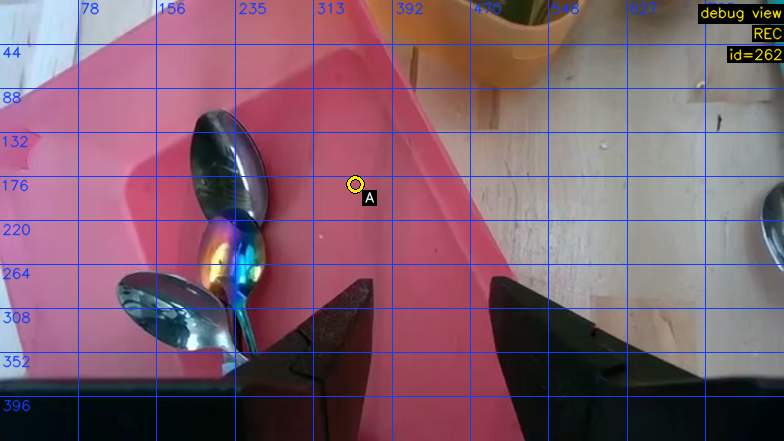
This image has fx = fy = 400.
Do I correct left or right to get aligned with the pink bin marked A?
left
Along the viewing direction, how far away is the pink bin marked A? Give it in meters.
0.211
